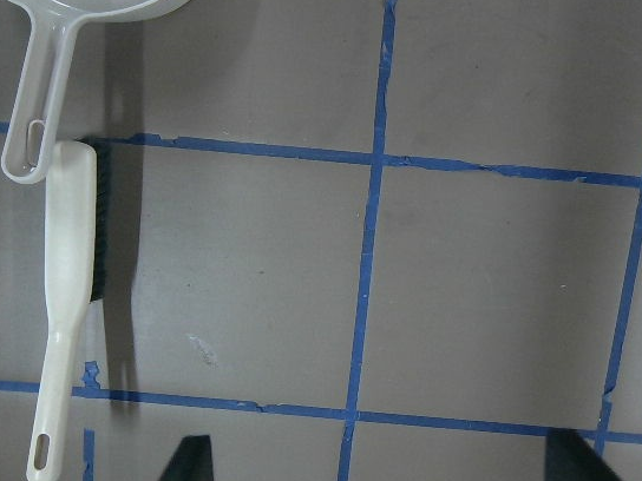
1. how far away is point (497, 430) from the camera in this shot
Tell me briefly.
Somewhere near 0.511 m.
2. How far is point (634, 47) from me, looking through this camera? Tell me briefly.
0.460 m or so.
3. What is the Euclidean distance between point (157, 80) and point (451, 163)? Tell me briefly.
Estimated: 0.264 m.
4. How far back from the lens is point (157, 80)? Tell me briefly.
Maybe 0.477 m.
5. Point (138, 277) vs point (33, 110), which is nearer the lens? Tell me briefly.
Looks like point (33, 110).
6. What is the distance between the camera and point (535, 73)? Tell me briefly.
Approximately 0.466 m.
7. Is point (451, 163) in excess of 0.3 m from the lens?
Yes
